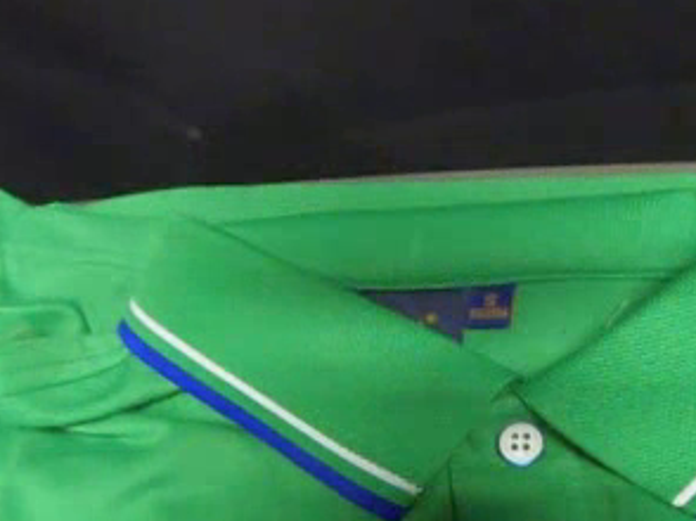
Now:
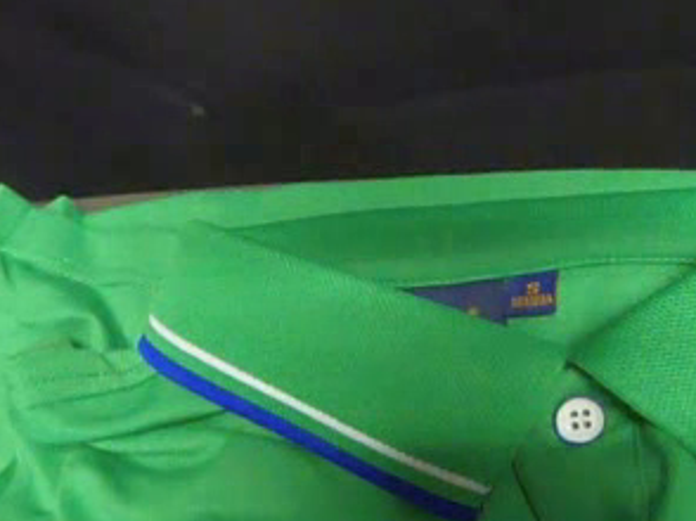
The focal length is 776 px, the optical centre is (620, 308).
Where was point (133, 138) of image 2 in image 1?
[130, 159]
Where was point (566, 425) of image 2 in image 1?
moved
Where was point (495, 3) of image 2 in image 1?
[485, 22]
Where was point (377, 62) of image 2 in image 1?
[370, 82]
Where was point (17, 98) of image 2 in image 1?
[15, 118]
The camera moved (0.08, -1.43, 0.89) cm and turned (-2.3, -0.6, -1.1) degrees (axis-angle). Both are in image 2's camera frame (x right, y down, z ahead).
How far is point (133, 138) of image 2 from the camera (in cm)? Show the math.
Same point in image 1: (130, 159)
Lens distortion: too large to triangulate
Depth by eye ≈ 64.2 cm
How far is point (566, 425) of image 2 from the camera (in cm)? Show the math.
Same point in image 1: it moved, so can't triangulate
Depth by eye ≈ 15.8 cm
